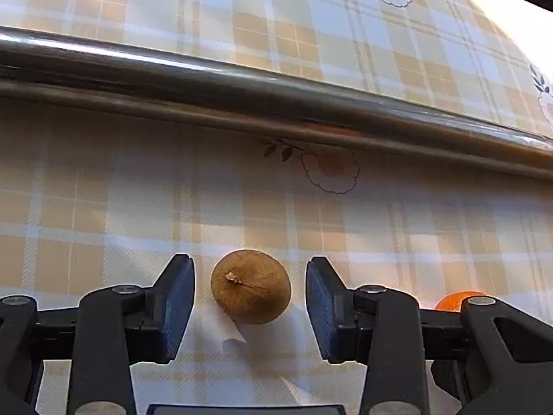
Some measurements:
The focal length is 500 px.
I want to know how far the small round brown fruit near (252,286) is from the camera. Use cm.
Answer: That's 16.6 centimeters.
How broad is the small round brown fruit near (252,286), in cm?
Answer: Looks like 2.9 centimeters.
